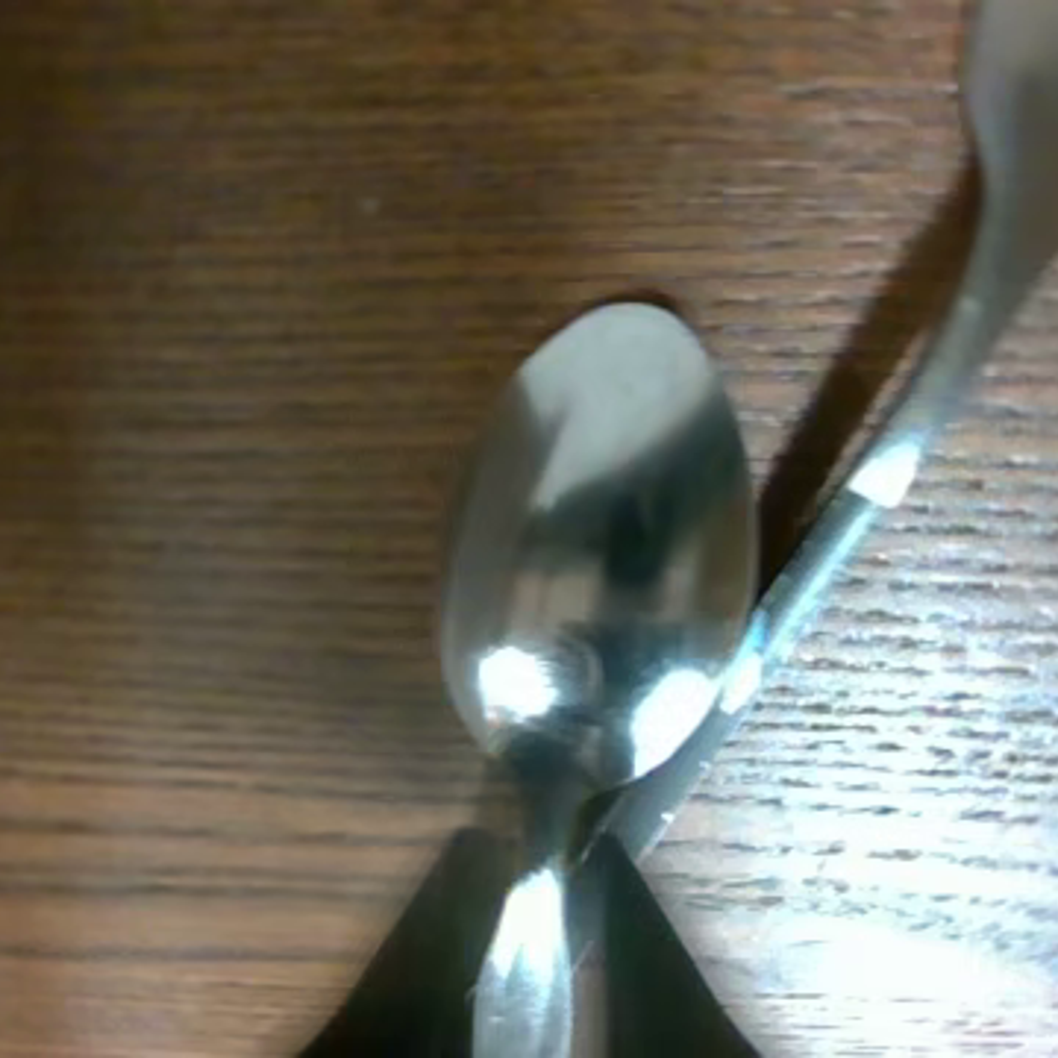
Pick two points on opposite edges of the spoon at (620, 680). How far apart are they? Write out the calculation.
Actual size ≈ 2.7 cm
Edge pixels: (445, 680), (721, 680)
Size in pixels = 721 - 445 = 276 px
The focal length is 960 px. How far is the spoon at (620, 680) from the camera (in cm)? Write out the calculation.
Depth = focal length · actual size / size in pixels = 960 · 2.7 / 276 = 9.4 cm
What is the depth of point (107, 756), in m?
0.104
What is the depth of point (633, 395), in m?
0.083
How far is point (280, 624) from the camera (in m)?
0.096
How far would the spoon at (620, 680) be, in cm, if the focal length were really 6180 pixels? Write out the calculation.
Depth = focal length · actual size / size in pixels = 6180 · 2.7 / 276 = 60.5 cm
